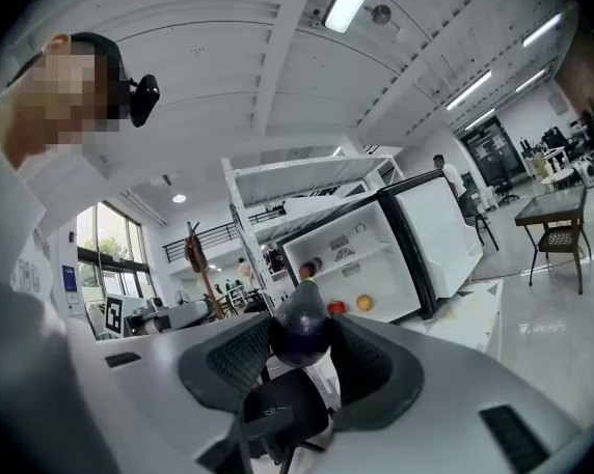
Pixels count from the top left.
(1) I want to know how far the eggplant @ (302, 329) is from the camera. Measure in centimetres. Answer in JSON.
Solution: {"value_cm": 10}
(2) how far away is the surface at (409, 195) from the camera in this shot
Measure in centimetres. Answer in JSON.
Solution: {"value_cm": 44}
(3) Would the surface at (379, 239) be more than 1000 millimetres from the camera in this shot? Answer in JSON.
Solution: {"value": false}
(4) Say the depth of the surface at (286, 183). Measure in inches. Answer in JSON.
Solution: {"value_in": 57}
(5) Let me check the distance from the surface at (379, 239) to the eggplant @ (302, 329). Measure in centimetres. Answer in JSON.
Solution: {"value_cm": 68}
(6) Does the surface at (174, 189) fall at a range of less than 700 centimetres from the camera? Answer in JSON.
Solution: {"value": true}
